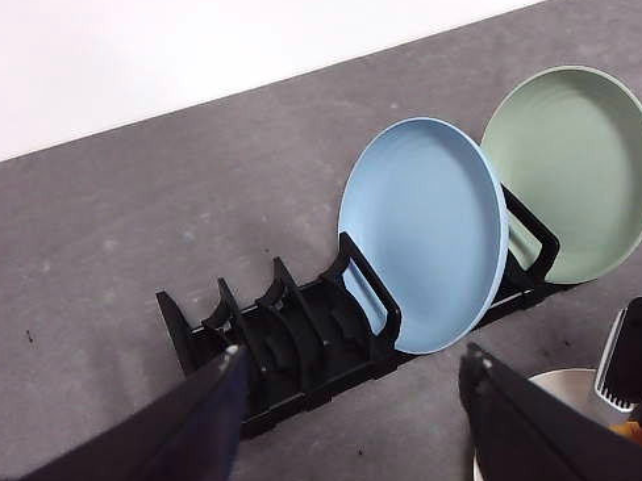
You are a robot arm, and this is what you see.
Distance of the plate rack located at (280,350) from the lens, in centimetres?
54 cm
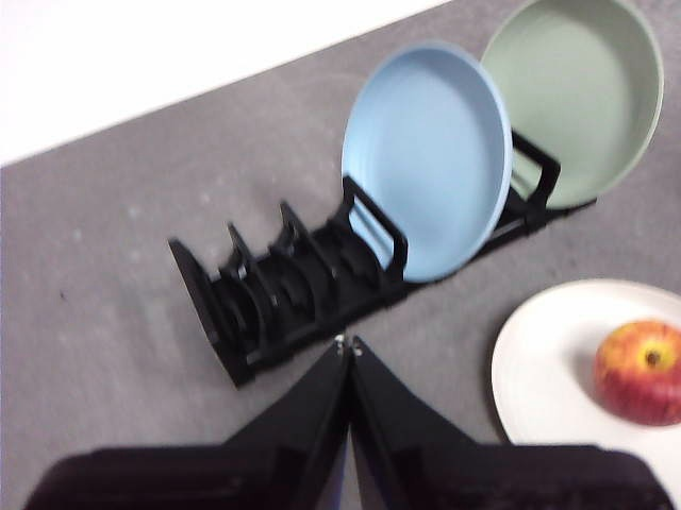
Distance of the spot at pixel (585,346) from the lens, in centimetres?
40 cm
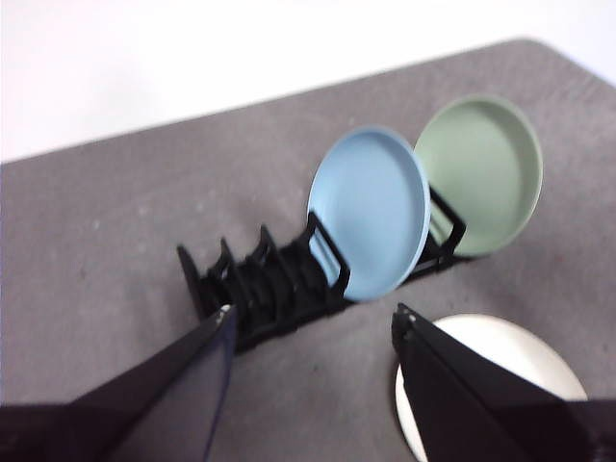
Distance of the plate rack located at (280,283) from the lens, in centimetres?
55 cm
